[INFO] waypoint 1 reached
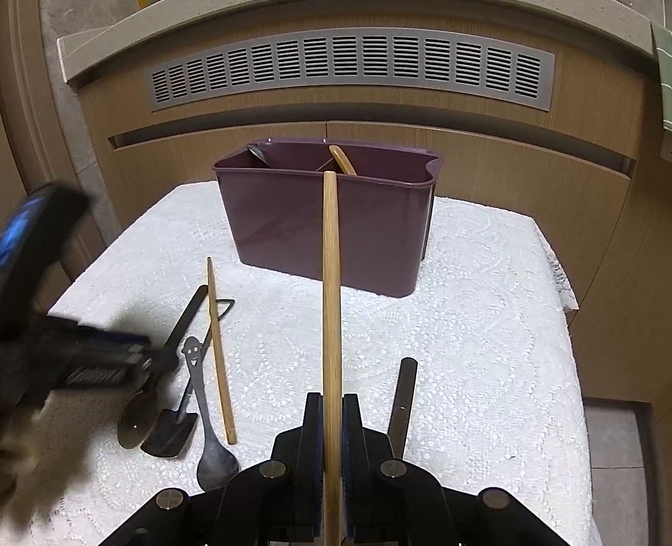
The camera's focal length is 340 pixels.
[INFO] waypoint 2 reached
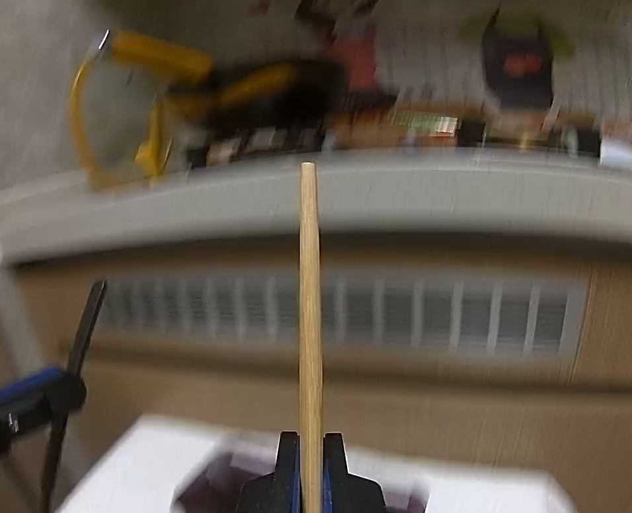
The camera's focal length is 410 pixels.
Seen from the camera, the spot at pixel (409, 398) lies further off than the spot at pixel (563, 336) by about 0.070 m.
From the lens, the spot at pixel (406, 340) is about 0.388 m away.
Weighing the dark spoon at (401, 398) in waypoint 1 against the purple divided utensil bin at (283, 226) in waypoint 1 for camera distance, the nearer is the dark spoon.
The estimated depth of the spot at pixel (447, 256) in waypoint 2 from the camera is 0.357 m.
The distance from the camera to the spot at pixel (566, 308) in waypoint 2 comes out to 0.330 m.
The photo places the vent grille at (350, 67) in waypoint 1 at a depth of 0.369 m.
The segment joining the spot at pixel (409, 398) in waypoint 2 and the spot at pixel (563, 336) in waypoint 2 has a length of 0.176 m.
